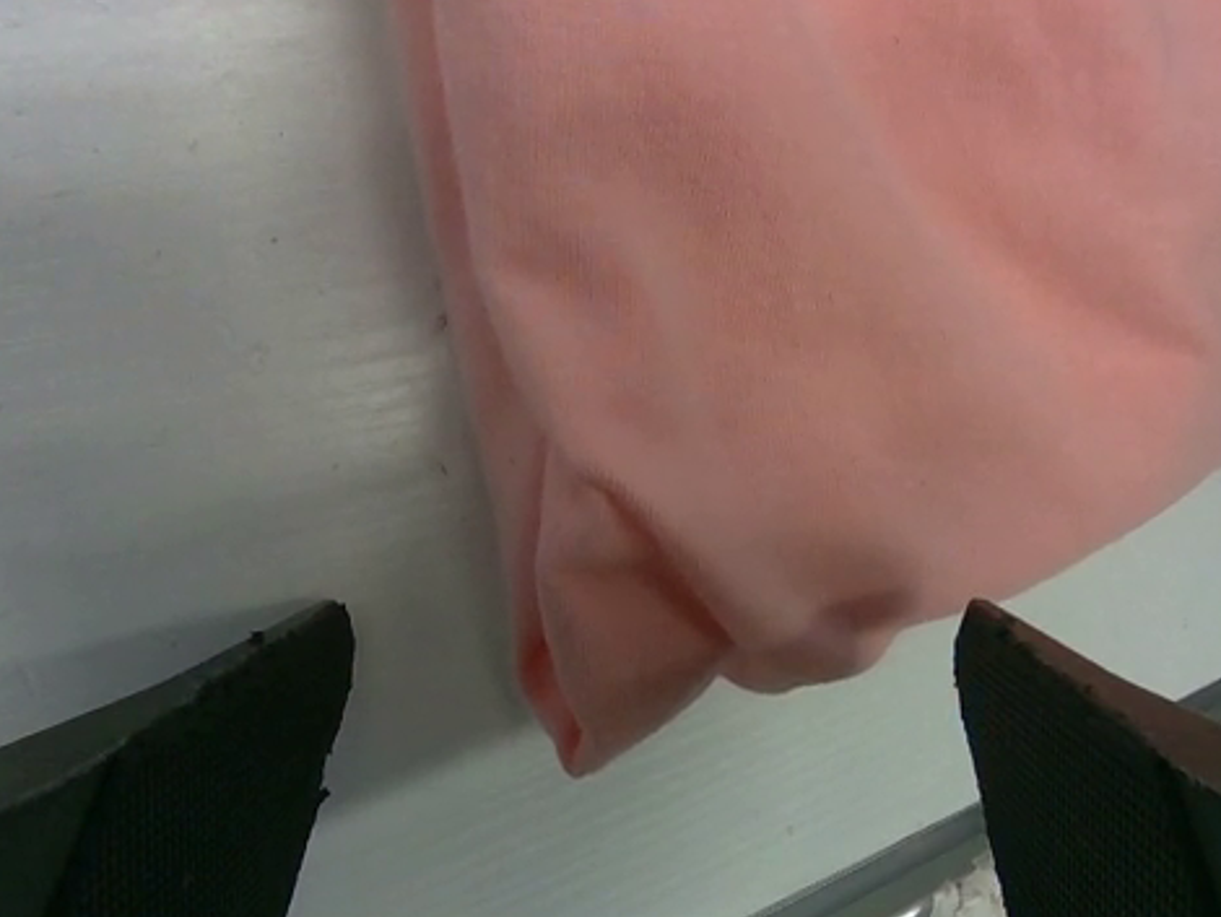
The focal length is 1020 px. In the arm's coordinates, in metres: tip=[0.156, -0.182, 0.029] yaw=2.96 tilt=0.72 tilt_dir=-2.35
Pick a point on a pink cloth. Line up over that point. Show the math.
Pink cloth: pixel (894, 216)
Where the gripper would land: (638, 671)
Gap right in the picture: about 0.038 m
Gap up in the picture: about 0.065 m
Picture right, in the arm's axes = (cos(yaw), sin(yaw)) = (cos(2.96), sin(2.96)) = (-0.984, 0.181)
Picture up, in the arm's axes = (-sin(yaw), cos(yaw)) = (-0.181, -0.984)
Move = gap right * picture right + gap up * picture up = 0.038 * (-0.984, 0.181) + 0.065 * (-0.181, -0.984) = (-0.049, -0.057) m
Target = tip + move = (0.156, -0.182) + (-0.049, -0.057) = (0.107, -0.239) m
Length of the move = sqrt((-0.049)^2 + (-0.057)^2) = 0.075 m
Lined up before the move (within 0.02 m)? 0.075 >= 0.02, so no
